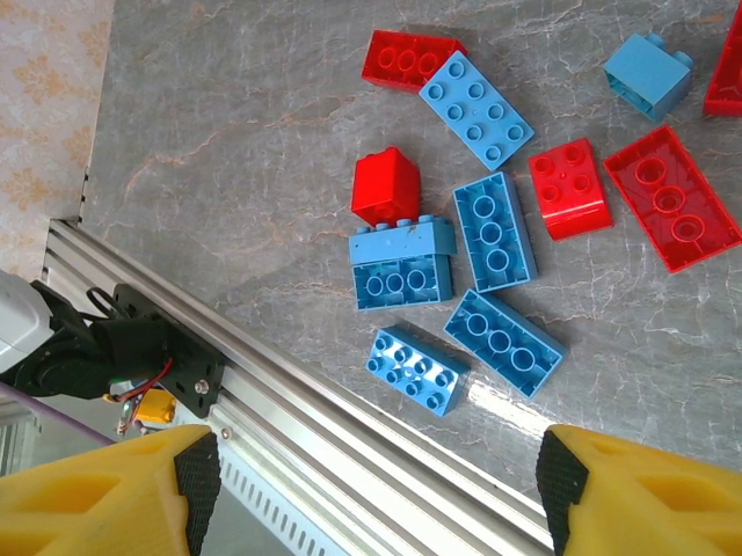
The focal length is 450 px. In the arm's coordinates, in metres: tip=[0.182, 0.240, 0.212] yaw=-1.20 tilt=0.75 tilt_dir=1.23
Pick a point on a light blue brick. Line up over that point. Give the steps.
Light blue brick: pixel (426, 375)
Spot straight below the gripper: (579, 338)
Error right in the image ≈ -0.088 m
Error up in the image ≈ -0.029 m
Image right, in the arm's axes = (cos(yaw), sin(yaw)) = (cos(-1.20), sin(-1.20)) = (0.362, -0.932)
Image up, in the arm's axes = (-sin(yaw), cos(yaw)) = (0.932, 0.362)
Move = error right × image right + error up × image up = -0.088 × (0.362, -0.932) + (-0.029) × (0.932, 0.362) = (-0.059, 0.072) m
Target = tip + move = (0.182, 0.240) + (-0.059, 0.072) = (0.123, 0.312) m
Length of the move = √((-0.059)² + 0.072²) = 0.093 m
Already lined up (within 0.02 m)? 0.093 ≥ 0.02, so no
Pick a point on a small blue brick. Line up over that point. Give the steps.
Small blue brick: pixel (459, 95)
Spot straight below the gripper: (579, 338)
Error right in the image ≈ -0.055 m
Error up in the image ≈ 0.137 m
Image right, in the arm's axes = (cos(yaw), sin(yaw)) = (cos(-1.20), sin(-1.20)) = (0.362, -0.932)
Image up, in the arm's axes = (-sin(yaw), cos(yaw)) = (0.932, 0.362)
Move = error right × image right + error up × image up = -0.055 × (0.362, -0.932) + 0.137 × (0.932, 0.362) = (0.108, 0.101) m
Target = tip + move = (0.182, 0.240) + (0.108, 0.101) = (0.290, 0.341) m
Length of the move = √(0.108² + 0.101²) = 0.148 m
Already lined up (within 0.02 m)? 0.148 ≥ 0.02, so no
